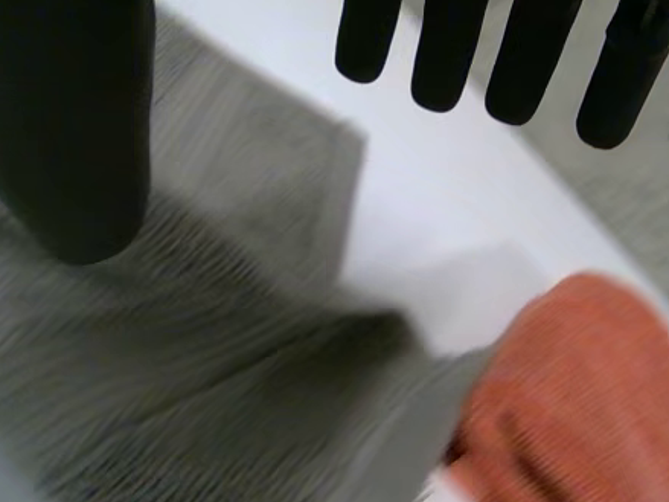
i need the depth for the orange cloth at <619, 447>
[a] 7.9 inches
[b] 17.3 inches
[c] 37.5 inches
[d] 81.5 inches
[a]
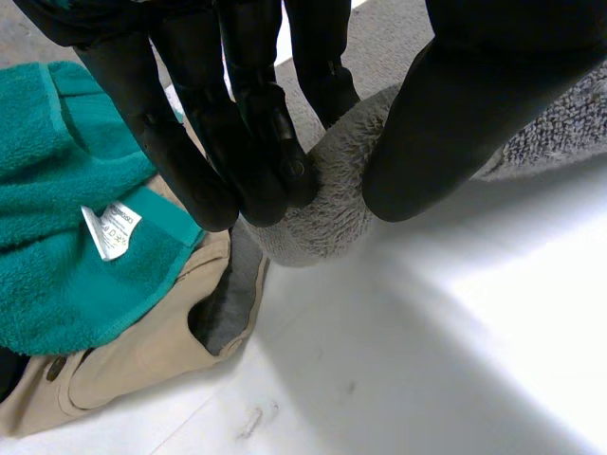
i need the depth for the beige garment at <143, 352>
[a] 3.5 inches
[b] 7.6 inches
[b]
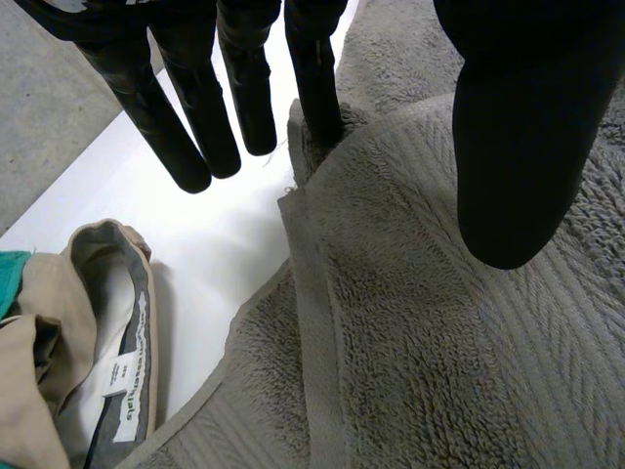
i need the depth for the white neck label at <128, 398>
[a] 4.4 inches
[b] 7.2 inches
[b]
